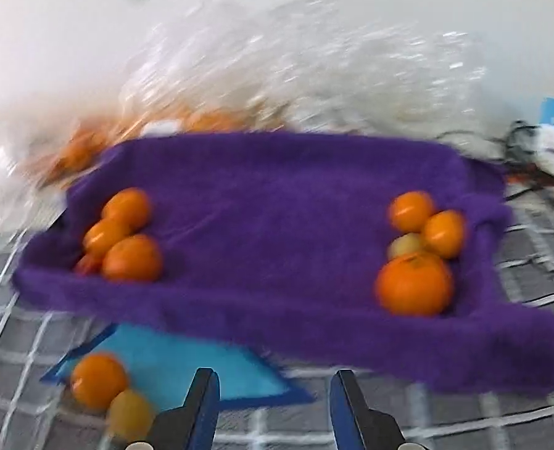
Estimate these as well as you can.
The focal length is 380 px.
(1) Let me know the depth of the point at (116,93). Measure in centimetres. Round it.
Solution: 43 cm
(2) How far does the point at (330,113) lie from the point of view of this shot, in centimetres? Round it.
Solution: 37 cm
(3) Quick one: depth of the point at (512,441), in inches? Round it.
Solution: 6 in
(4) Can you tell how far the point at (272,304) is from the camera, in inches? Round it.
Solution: 8 in
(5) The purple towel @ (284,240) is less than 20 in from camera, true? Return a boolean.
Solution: true
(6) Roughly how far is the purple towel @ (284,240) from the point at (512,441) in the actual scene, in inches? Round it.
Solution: 8 in
